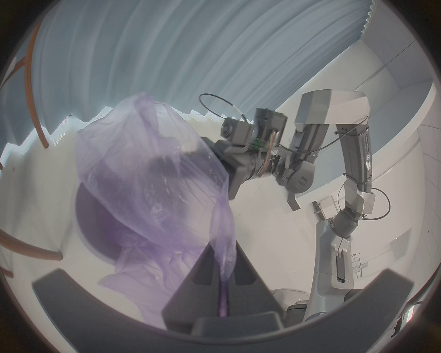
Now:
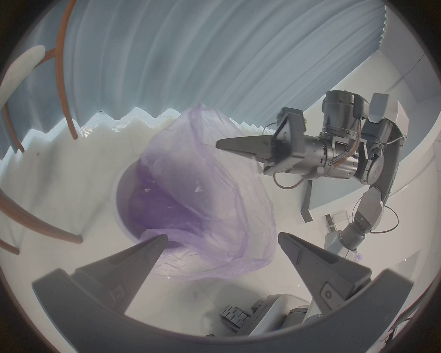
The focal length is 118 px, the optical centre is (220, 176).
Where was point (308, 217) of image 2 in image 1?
[296, 206]
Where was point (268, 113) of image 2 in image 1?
[248, 104]
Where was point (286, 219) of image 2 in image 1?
[273, 210]
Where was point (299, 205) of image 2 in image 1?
[285, 194]
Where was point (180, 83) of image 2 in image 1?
[151, 77]
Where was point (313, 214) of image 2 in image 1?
[299, 202]
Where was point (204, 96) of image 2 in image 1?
[178, 89]
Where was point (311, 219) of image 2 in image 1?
[298, 207]
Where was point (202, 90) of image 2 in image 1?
[175, 83]
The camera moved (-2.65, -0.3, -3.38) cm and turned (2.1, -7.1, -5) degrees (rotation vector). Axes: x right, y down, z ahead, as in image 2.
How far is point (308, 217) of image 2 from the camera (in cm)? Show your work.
In image 1: (296, 206)
Lens distortion: too large to triangulate
Depth ≈ 103.2 cm
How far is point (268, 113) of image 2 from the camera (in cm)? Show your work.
In image 1: (248, 104)
Lens distortion: too large to triangulate
Depth ≈ 112.1 cm
